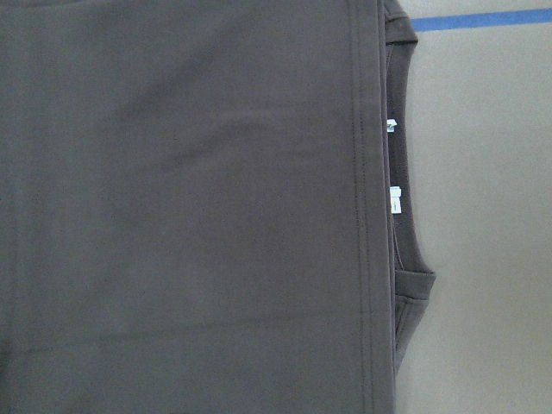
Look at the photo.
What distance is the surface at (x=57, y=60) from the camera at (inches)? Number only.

13

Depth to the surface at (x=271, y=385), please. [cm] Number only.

28

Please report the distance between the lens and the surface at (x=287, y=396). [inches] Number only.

11

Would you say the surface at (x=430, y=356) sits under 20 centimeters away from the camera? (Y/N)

N.

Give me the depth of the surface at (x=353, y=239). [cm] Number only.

29

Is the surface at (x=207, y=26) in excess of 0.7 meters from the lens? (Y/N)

N.

